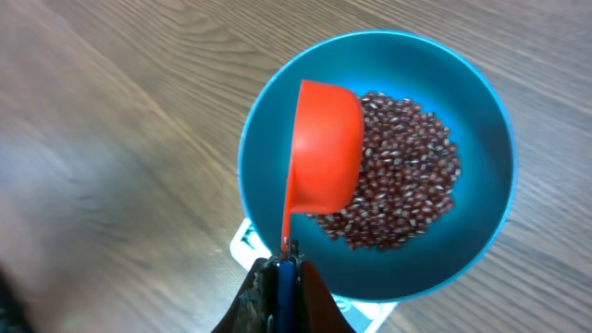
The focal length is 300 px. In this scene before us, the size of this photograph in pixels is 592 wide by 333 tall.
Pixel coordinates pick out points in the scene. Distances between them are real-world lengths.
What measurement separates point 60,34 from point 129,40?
6.00 inches

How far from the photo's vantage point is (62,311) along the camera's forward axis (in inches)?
15.96

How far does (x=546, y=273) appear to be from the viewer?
0.227 meters

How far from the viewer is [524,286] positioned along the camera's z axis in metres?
0.230

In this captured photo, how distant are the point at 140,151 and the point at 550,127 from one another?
42.7 centimetres

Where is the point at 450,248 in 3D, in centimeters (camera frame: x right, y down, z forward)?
(9.7, 5.2, 18.5)

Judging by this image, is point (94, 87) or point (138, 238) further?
point (94, 87)

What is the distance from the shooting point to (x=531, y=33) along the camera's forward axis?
245 mm

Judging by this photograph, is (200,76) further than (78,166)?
No

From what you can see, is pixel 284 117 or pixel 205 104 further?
pixel 205 104

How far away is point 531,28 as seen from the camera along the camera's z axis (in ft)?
0.806

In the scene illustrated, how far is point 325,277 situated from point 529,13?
0.271 m

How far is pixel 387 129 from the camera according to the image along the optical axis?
0.739 feet

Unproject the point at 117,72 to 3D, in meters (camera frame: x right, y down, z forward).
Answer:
(-0.243, -0.128, 0.412)

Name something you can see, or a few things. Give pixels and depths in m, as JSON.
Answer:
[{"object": "bowl", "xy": [481, 176], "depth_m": 0.188}]

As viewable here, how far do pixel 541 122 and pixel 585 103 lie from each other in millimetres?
31

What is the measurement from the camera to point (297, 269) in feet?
0.271

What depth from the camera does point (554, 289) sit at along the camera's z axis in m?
0.224
